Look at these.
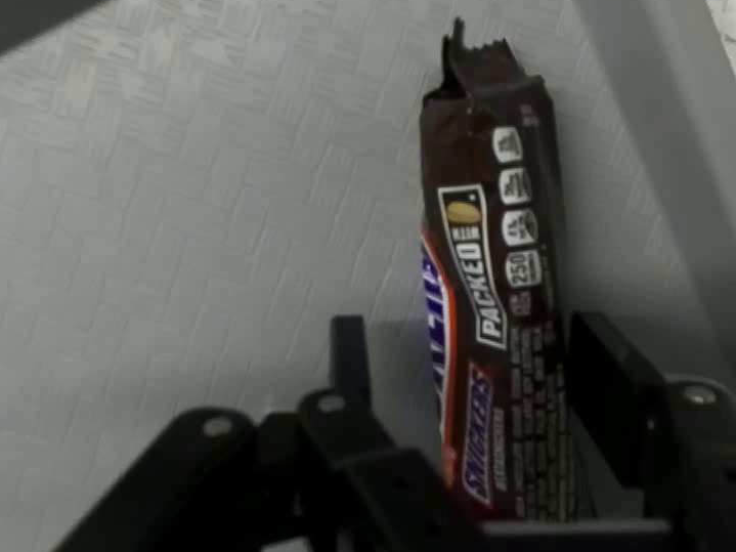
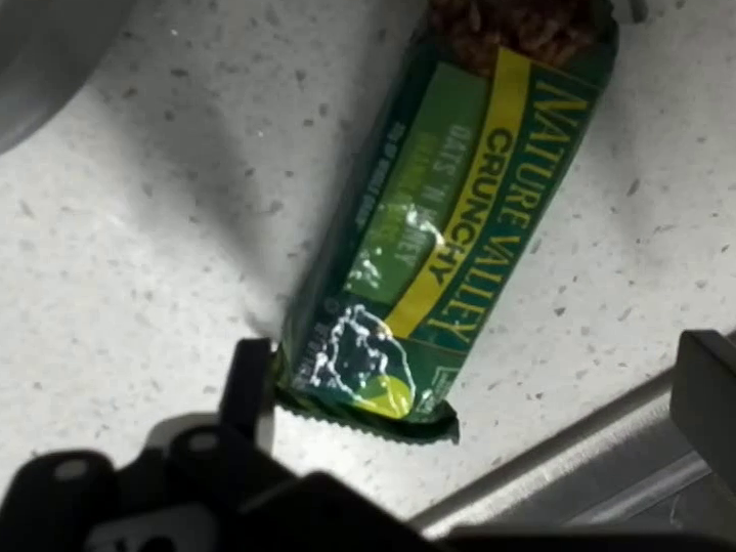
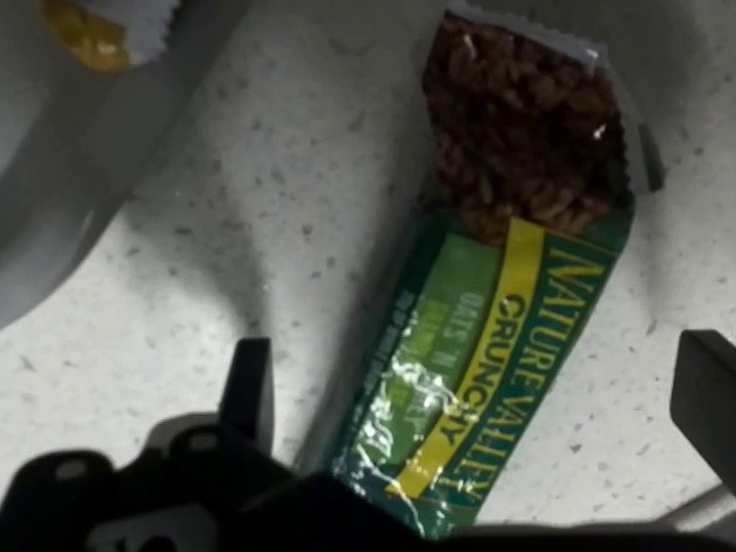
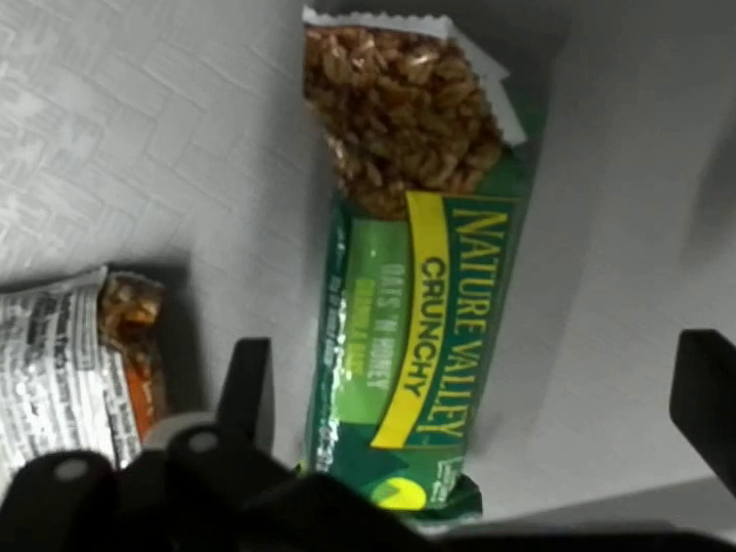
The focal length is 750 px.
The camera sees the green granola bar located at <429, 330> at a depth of 172 millimetres.
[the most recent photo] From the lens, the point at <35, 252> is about 176 millimetres away.
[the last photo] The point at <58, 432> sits 167 millimetres from the camera.
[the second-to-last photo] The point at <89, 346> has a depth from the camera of 163 millimetres.
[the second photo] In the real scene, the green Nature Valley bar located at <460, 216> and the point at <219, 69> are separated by 61 millimetres, point to point.
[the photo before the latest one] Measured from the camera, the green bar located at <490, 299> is 151 millimetres away.
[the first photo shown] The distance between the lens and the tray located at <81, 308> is 187 millimetres.
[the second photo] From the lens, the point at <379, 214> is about 160 millimetres away.
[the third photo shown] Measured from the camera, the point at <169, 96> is 127 millimetres away.
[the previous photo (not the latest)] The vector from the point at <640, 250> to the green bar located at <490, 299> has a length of 48 millimetres.
